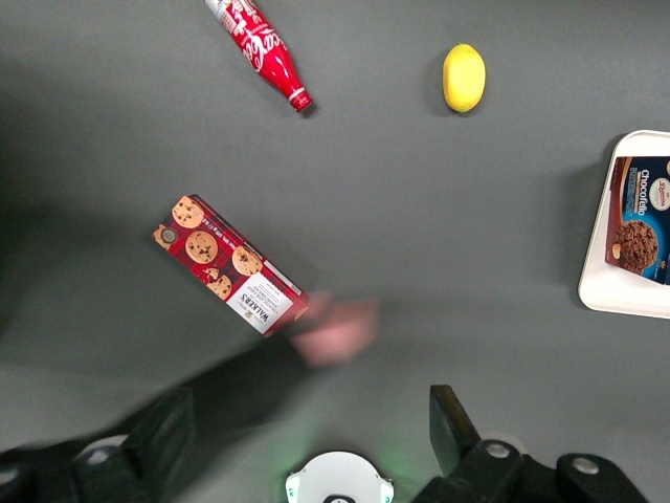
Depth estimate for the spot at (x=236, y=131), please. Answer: About 562 millimetres.
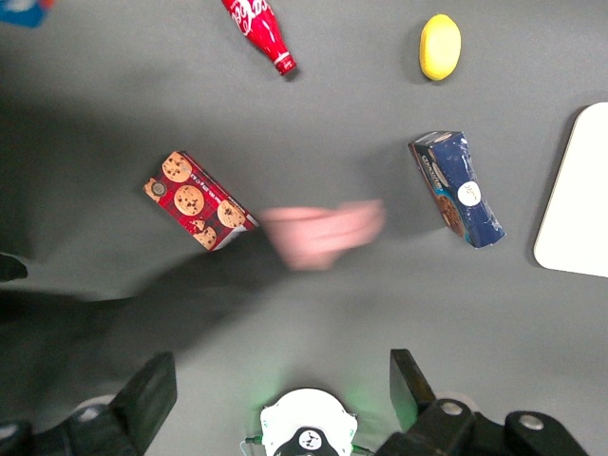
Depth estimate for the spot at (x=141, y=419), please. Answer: About 117 millimetres.
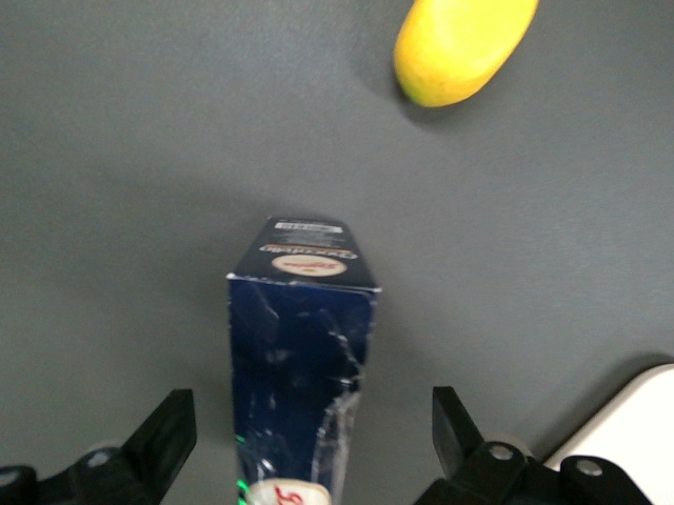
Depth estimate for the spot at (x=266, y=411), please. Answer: About 127 millimetres.
